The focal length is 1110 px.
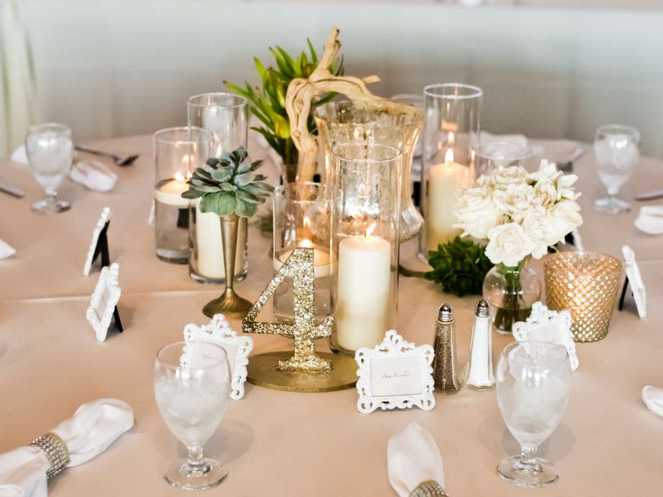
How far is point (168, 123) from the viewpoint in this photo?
3.73 metres

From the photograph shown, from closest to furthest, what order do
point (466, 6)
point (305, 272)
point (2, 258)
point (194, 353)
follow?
point (194, 353), point (305, 272), point (2, 258), point (466, 6)

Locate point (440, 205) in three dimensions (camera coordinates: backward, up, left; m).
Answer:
(-1.73, 0.07, -0.17)

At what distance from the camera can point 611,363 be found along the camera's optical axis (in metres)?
1.42

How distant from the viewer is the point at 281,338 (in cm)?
149

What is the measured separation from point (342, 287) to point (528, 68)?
7.77 feet

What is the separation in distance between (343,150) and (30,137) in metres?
0.70

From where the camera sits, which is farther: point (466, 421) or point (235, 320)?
point (235, 320)

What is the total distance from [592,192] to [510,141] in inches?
7.8

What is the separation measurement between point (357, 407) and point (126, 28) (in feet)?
8.54

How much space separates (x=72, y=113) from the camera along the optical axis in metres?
3.74

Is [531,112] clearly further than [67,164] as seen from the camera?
Yes

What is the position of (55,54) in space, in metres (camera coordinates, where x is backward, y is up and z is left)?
(-3.69, 0.64, 0.91)

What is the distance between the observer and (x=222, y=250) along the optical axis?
63.6 inches

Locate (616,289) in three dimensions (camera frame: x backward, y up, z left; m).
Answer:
(-1.47, -0.05, -0.38)

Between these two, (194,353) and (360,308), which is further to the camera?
(360,308)

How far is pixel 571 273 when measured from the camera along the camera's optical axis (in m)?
1.46

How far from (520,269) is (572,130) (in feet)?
7.42

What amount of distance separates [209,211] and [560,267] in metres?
0.47

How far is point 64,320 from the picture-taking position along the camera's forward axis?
5.00ft

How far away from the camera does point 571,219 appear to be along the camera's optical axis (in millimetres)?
1400

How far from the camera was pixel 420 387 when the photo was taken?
131cm

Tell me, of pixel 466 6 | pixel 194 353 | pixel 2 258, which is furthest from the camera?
pixel 466 6
